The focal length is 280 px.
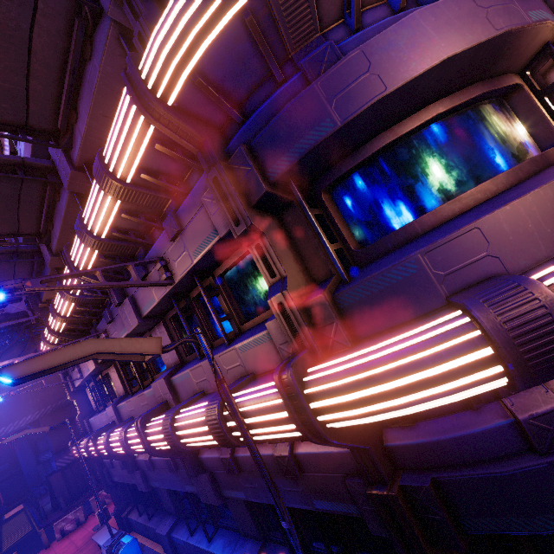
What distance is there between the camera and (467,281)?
286 centimetres

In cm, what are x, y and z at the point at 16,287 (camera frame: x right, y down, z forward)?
(-1263, 52, 1341)

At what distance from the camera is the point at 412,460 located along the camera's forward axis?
3410 mm

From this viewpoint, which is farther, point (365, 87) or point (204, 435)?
point (204, 435)

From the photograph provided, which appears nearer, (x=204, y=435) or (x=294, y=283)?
(x=294, y=283)

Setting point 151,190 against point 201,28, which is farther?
point 151,190

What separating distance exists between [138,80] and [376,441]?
18.5ft

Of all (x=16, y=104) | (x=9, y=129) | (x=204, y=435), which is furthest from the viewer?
(x=9, y=129)

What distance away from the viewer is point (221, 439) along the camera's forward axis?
4.16m

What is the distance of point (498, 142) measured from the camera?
3.66 m

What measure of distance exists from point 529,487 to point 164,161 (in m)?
6.25

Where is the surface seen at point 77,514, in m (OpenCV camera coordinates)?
(-12.10, 14.41, 16.80)

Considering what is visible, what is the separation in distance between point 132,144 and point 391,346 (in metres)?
4.55

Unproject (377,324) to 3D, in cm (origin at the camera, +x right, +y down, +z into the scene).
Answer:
(119, 56, 326)

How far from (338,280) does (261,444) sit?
3663mm

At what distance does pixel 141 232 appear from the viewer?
20.2 feet

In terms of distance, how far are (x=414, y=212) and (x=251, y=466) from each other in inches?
214

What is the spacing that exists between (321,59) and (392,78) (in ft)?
3.01

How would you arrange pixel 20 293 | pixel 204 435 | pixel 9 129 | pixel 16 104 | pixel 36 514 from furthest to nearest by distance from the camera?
pixel 36 514 > pixel 20 293 > pixel 9 129 > pixel 16 104 > pixel 204 435

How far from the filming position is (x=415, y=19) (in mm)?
3061

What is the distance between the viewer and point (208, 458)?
21.4ft

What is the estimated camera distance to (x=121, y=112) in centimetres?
405

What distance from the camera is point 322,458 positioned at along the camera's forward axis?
4211mm
